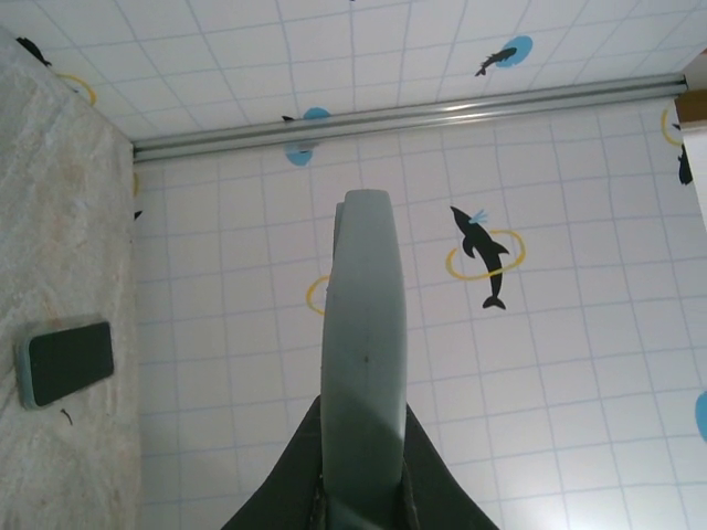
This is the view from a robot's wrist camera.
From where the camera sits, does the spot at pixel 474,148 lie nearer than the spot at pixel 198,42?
Nope
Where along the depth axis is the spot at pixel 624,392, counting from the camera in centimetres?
Around 68.8 centimeters
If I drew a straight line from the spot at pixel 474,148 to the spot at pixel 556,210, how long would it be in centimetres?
Around 17.6 centimeters
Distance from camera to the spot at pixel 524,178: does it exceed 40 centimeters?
Yep
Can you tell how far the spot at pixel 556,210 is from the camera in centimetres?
Around 73.8 centimeters
